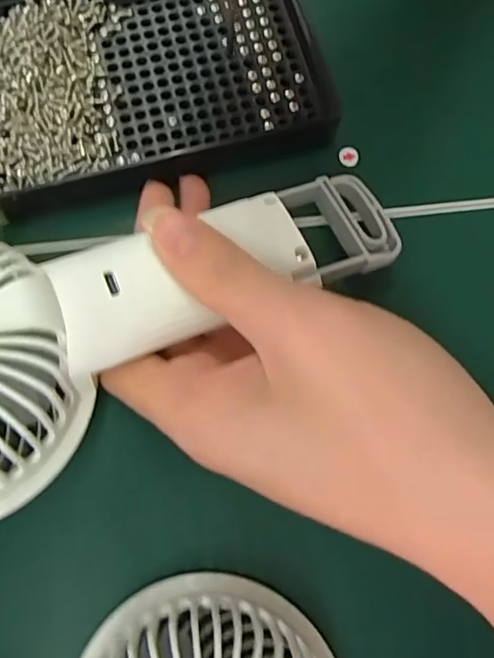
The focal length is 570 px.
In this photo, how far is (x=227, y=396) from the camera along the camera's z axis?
156mm

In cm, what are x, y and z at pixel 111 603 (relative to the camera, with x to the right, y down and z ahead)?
(-4.7, 9.2, 20.2)

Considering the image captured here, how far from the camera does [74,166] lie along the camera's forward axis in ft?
0.685

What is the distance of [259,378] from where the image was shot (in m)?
0.157

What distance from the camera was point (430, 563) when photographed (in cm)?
15.4

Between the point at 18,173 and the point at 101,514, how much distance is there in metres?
0.132

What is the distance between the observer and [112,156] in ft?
0.699

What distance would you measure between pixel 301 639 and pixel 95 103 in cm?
20.6

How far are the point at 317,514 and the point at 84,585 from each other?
97 millimetres

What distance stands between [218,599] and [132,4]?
0.765 feet

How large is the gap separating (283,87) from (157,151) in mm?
59

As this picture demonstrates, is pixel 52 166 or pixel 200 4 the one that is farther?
pixel 200 4

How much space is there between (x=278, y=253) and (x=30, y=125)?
11.1 centimetres

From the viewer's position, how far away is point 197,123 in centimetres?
21.9

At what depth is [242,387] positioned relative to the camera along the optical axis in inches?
6.15

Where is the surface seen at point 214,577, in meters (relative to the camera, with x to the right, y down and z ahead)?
(-0.012, 0.082, 0.202)

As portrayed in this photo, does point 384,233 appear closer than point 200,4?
Yes

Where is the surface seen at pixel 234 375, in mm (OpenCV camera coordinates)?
(-4, 12, 161)

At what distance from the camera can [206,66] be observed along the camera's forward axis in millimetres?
224

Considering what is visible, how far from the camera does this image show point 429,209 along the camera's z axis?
0.235 metres
